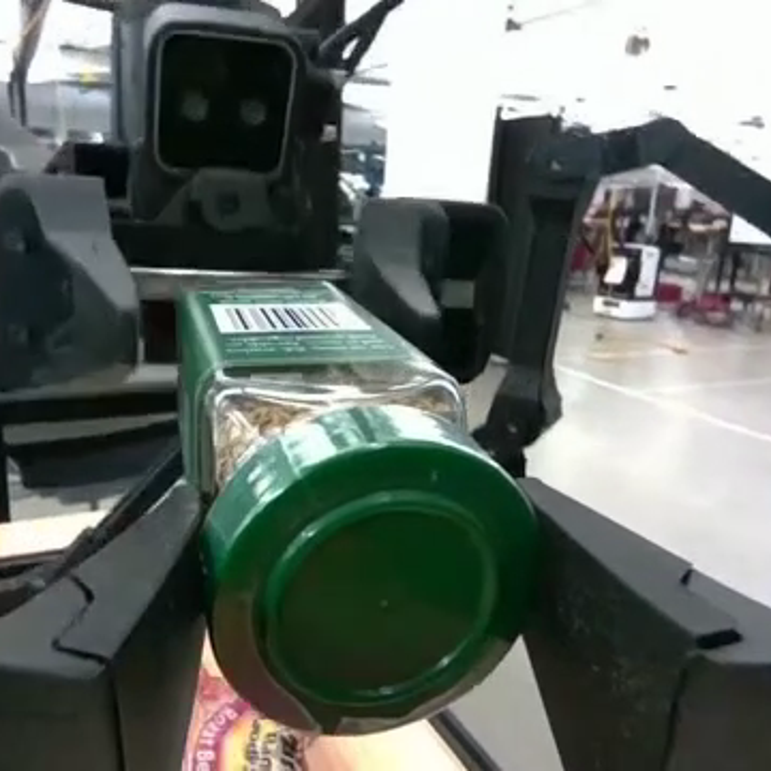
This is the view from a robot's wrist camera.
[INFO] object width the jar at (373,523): 1.5 in
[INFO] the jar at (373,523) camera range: 3.2 in
